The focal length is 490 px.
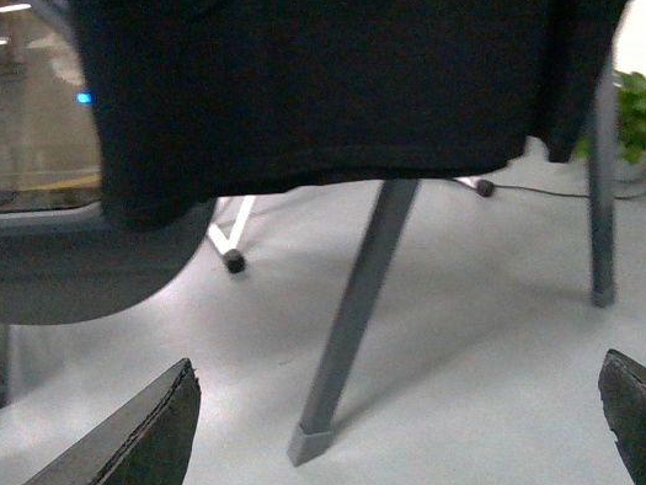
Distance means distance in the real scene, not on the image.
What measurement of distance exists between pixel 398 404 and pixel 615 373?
0.716m

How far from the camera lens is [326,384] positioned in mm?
640

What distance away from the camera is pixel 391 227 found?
0.496m

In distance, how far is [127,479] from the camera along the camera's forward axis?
74 millimetres

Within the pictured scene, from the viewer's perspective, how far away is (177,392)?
8.9 centimetres

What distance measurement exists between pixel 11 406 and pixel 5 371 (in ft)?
0.249

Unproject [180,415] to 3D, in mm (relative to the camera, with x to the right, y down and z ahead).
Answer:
(-26, 32, 90)

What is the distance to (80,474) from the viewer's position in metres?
0.069

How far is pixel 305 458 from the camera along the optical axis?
69.3 cm

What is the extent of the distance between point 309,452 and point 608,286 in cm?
65.3

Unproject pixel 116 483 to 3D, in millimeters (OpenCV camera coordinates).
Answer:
(-30, 35, 71)

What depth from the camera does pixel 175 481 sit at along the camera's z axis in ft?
0.291

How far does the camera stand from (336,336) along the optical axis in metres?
0.601

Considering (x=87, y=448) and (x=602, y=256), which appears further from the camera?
(x=602, y=256)

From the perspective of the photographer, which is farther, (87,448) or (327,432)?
(327,432)
